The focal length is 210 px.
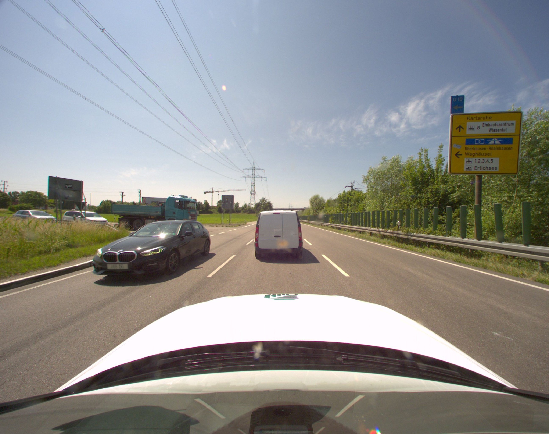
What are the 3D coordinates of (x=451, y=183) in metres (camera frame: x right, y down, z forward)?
(9.75, -1.81, 11.59)

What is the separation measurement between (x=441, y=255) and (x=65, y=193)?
76.8ft

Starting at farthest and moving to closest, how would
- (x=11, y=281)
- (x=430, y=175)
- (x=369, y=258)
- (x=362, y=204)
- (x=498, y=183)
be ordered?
(x=362, y=204) > (x=430, y=175) > (x=498, y=183) > (x=369, y=258) > (x=11, y=281)

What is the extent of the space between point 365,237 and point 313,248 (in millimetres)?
6326

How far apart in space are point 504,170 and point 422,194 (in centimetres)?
523

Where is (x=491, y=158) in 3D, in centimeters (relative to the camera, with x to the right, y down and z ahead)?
(867, -230, 835)

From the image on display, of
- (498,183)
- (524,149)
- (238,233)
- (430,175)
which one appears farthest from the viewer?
(238,233)

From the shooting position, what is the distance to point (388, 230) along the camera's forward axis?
40.4 feet

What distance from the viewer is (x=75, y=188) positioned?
15870 millimetres

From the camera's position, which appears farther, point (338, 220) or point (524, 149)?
point (338, 220)

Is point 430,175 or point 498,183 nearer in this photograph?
point 498,183

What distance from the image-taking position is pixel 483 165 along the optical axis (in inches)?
330

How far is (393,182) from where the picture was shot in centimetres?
1960

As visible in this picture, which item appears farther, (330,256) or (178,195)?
(178,195)

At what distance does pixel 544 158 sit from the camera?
30.1ft

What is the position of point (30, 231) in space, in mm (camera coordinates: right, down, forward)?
(-9456, 606, 7847)

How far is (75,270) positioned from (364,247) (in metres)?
10.9

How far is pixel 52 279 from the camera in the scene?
17.2 ft

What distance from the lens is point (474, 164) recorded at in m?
8.43

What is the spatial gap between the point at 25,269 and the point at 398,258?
11.0 metres

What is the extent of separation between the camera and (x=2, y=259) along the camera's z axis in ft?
20.5

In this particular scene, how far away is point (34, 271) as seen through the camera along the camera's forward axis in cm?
541

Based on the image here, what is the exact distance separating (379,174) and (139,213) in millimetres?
22370
